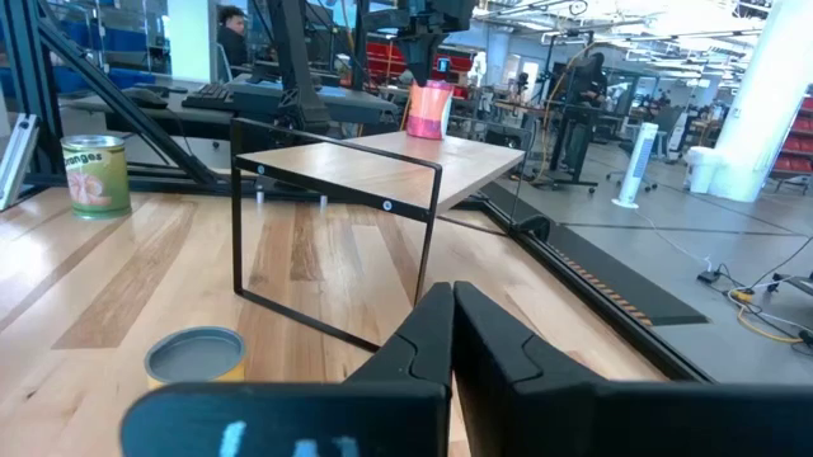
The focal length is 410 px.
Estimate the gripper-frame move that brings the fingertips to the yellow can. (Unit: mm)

Left: 168mm, down: 135mm, forward: 151mm.

